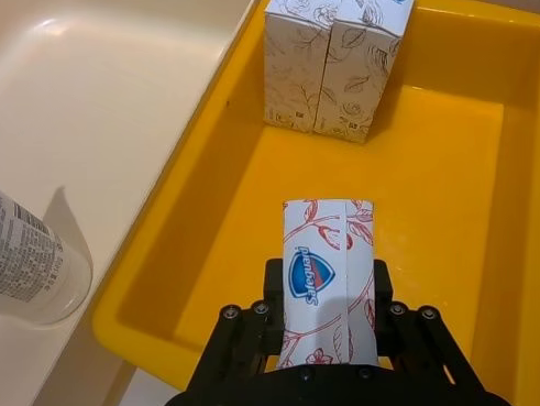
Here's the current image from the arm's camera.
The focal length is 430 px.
[request] Which is further off, point (345, 229) or point (76, 196)?
[reply] Point (76, 196)
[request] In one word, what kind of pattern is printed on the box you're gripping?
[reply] Floral
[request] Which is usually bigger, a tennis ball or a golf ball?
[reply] A tennis ball
[request] Depth ordering question: the red-marked carton at (328, 267) in front of the small yellow bin at (463, 178) relative to the camera?
[reply] Yes
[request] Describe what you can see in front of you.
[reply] My black gripper is holding a small white box with red floral print and a blue shield logo over a yellow plastic tray. More patterned boxes stand at the far end of the tray. A white container with a printed label is on the pale surface to the left.
[request] depth of point (304, 215)
[reply] 165 mm
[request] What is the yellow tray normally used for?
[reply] It is used for holding or carrying things together.
